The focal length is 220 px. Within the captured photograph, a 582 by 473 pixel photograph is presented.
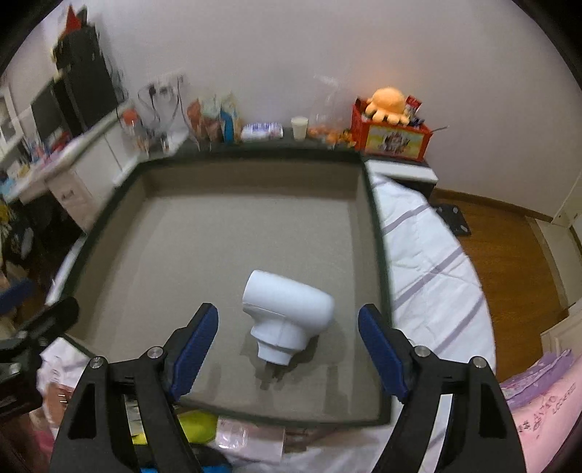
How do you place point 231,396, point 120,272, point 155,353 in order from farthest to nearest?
point 120,272 → point 231,396 → point 155,353

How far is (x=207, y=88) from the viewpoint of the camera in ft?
2.672

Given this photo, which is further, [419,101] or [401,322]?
[419,101]

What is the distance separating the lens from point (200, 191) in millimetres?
265

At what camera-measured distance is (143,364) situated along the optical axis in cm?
6.2

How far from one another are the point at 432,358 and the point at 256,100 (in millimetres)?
1114

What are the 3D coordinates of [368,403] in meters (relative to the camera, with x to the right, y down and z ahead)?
(0.060, 0.113, 0.128)

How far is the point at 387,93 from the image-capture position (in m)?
0.663

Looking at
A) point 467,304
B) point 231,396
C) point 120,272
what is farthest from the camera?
point 120,272

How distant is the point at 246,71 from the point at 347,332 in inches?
41.89

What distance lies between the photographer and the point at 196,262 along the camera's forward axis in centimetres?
20.6

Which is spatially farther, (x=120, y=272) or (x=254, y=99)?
(x=254, y=99)

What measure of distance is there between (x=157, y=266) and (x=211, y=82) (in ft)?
3.310

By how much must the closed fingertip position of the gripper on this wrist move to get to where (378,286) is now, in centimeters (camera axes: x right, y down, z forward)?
(6.1, -1.2, 1.4)

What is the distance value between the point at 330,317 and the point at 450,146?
4.502ft

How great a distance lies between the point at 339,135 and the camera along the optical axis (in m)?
0.906

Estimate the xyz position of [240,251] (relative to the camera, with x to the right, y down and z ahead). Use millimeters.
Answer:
(-44, 1, 212)

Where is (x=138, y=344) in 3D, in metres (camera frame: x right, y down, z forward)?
(-0.136, 0.086, 0.159)

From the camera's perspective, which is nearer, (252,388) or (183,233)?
(252,388)

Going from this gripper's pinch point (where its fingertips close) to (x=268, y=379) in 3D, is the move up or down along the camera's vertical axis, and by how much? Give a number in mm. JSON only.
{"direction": "down", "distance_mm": 59}

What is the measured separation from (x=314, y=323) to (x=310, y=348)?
0.044 meters

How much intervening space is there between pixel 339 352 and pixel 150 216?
26.3 cm

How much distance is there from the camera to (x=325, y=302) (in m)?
0.131

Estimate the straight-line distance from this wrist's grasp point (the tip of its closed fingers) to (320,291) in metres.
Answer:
0.024

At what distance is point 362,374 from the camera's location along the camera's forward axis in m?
0.142

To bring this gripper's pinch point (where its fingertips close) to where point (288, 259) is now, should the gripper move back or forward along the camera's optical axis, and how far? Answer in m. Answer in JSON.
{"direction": "forward", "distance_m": 0.075}

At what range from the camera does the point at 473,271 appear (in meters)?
0.186
